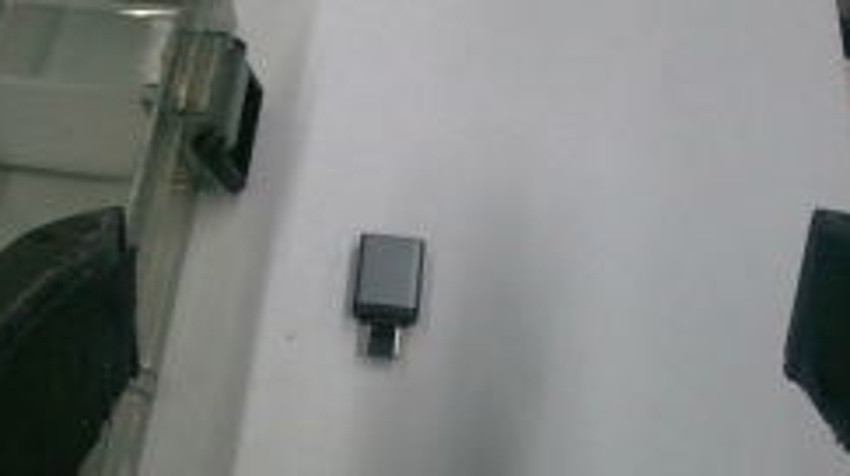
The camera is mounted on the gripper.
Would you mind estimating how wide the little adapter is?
1.4 cm
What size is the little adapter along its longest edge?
2.7 cm
